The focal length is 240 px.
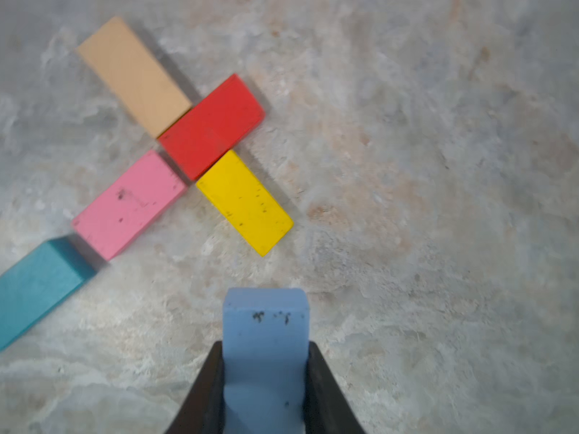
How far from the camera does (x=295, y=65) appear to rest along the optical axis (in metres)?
0.172

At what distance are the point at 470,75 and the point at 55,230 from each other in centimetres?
32.0

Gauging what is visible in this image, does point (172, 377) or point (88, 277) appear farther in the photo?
point (172, 377)

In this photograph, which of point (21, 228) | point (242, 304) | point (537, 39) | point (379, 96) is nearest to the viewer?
point (242, 304)

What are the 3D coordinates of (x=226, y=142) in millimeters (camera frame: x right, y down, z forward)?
(-40, -43, 148)

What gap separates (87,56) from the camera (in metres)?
0.125

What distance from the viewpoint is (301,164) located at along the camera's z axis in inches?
6.97

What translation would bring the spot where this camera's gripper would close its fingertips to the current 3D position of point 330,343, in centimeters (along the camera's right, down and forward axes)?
(3.9, 4.1, 9.7)

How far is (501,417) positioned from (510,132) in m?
0.241

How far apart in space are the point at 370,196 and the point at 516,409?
242 millimetres

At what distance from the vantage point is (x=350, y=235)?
19.1 centimetres

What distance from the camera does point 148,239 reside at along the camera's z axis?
0.498ft

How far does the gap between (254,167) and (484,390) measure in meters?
0.276

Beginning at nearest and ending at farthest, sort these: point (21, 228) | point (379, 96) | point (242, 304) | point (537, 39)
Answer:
point (242, 304), point (21, 228), point (379, 96), point (537, 39)

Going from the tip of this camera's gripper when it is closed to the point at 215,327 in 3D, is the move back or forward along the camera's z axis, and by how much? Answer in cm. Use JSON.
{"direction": "forward", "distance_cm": 7.2}

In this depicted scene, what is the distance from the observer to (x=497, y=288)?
234 millimetres

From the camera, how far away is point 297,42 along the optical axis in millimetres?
171

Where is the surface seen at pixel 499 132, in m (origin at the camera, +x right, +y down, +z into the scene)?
(0.176, -0.067, 0.224)

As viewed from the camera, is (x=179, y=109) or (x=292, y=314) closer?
(x=292, y=314)

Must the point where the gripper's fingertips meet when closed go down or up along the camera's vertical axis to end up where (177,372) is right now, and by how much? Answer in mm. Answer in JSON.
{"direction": "down", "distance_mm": 49}

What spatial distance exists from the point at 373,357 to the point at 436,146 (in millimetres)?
166

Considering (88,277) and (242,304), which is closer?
(242,304)

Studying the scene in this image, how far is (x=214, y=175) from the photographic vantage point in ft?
0.481

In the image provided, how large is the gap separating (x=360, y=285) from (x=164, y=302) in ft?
0.473

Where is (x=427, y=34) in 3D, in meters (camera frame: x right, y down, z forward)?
(0.105, -0.132, 0.199)

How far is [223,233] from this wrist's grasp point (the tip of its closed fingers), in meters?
0.089

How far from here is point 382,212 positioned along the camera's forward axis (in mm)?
198
